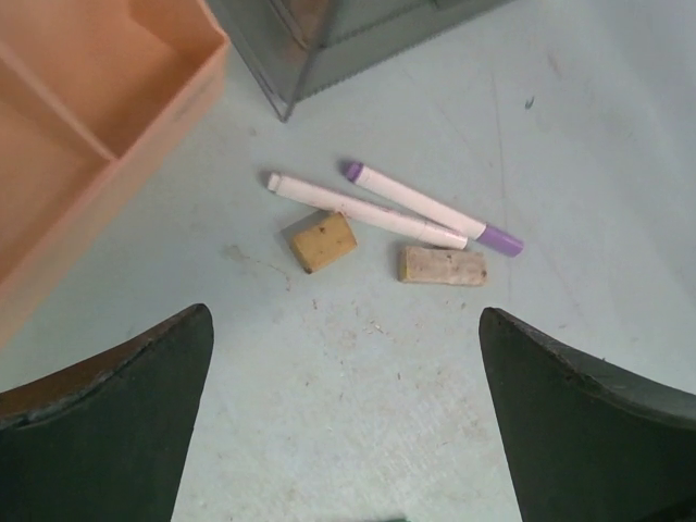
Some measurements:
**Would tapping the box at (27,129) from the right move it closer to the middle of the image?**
no

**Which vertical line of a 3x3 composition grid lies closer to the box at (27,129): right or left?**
left

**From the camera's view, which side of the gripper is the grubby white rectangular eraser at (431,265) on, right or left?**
right

